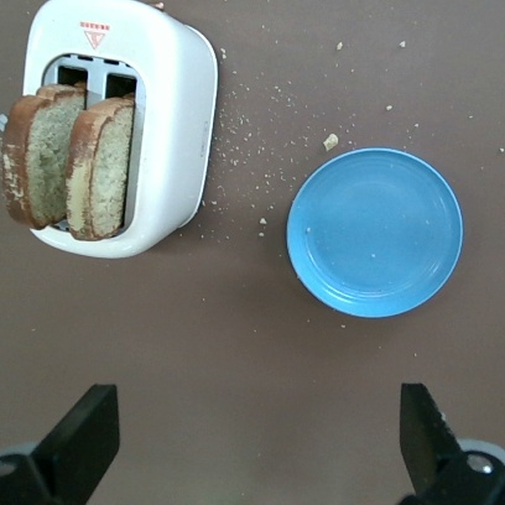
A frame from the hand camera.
Prompt: Moving the blue plate seen at (x=376, y=220) horizontally to reach the bread slice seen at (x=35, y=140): right or left?
Response: left

Prompt: Would you say the blue plate seen at (x=376, y=220) is closer to the viewer than the bread slice, or farther from the viewer?
Response: farther

Prompt: Direction in the image for moving the blue plate seen at (x=376, y=220) to the bread slice? Answer up or down.
Response: up

